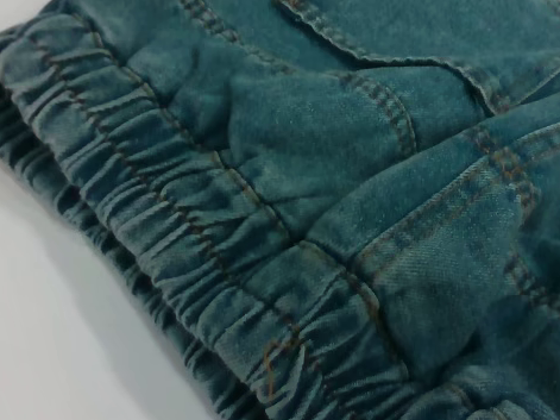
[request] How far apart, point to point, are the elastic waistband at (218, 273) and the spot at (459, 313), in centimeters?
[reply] 7.4 centimeters
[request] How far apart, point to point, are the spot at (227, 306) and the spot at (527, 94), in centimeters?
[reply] 15.7 centimeters
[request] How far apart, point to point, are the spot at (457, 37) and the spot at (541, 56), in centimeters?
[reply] 3.7 centimeters
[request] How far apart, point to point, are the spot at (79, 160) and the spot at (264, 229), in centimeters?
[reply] 6.0 centimeters
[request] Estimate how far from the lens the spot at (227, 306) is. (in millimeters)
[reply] 207 millimeters
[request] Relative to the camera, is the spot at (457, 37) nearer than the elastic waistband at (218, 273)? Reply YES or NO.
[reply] NO
